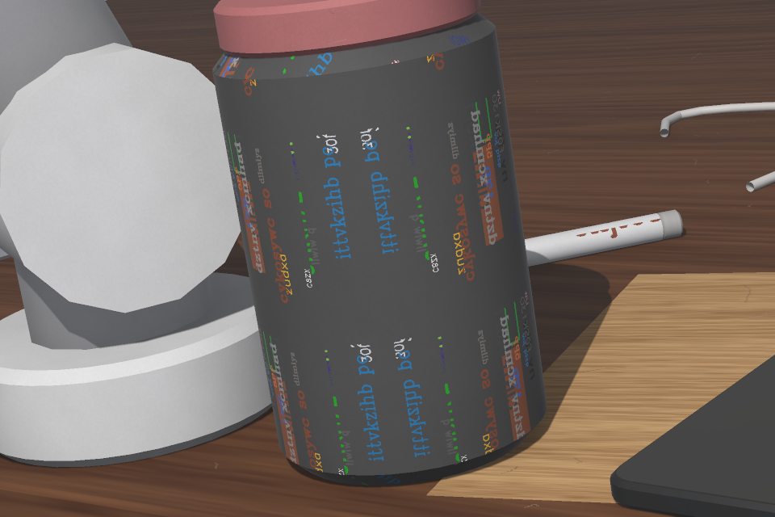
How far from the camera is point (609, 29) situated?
1.32m

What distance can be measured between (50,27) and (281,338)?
0.13 metres

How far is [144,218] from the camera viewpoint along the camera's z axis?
0.60 metres

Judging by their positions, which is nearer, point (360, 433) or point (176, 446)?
point (360, 433)

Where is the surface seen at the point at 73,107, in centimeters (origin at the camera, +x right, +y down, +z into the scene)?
(-10.1, -4.8, 58.3)

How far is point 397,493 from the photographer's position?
21.61 inches

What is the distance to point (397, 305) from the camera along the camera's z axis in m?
0.53

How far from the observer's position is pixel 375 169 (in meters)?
0.52

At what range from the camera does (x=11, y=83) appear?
590 mm

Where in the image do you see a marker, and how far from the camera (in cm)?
(603, 237), 76.1 cm

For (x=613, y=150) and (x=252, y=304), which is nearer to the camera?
(x=252, y=304)

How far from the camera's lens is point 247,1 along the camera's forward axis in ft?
1.78

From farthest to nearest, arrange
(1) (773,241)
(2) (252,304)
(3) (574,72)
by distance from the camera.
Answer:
(3) (574,72) → (1) (773,241) → (2) (252,304)

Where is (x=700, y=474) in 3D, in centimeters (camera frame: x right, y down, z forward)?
(8.7, 6.0, 50.7)

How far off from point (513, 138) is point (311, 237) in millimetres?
493

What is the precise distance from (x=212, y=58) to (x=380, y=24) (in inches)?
38.85

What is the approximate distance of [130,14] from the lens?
1887 millimetres

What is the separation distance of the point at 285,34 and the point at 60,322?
15.8cm
